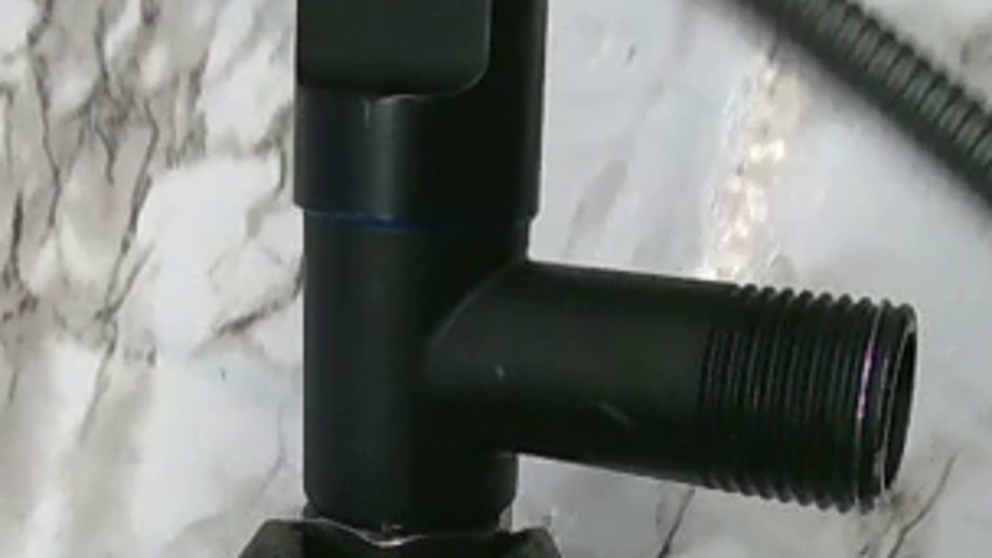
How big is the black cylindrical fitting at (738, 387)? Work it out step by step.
Physical size ≈ 4.6 cm
Opposite edges: (434, 345), (909, 412)
Size in the image = √((909 - 434)² + (412 - 345)²) = 480 px
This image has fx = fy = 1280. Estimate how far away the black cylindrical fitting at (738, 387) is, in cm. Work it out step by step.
Distance = focal length · physical size / size in the image = 1280 · 4.6 / 480 = 12.3 cm
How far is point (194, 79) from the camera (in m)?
0.275
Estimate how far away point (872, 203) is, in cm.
23.6
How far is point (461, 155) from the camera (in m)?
0.125
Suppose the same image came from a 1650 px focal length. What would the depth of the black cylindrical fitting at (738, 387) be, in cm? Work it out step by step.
Distance = focal length · physical size / size in the image = 1650 · 4.6 / 480 = 15.8 cm
